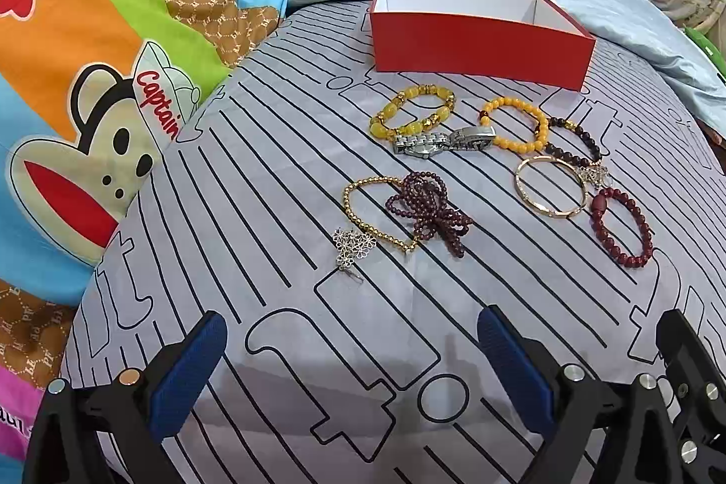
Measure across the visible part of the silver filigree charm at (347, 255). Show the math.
Real size ≈ 2.7 cm
Endpoints: (341, 270), (358, 230)
Apparent size = sqrt((358 - 341)^2 + (270 - 230)^2) = 43 px
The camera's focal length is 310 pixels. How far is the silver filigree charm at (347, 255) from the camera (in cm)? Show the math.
Distance = focal length * real size / apparent size = 310 * 2.7 / 43 = 19.5 cm
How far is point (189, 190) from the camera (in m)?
0.23
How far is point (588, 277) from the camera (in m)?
0.15
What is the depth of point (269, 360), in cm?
15.0
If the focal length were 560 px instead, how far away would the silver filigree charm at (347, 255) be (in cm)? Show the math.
Distance = focal length * real size / apparent size = 560 * 2.7 / 43 = 35.2 cm
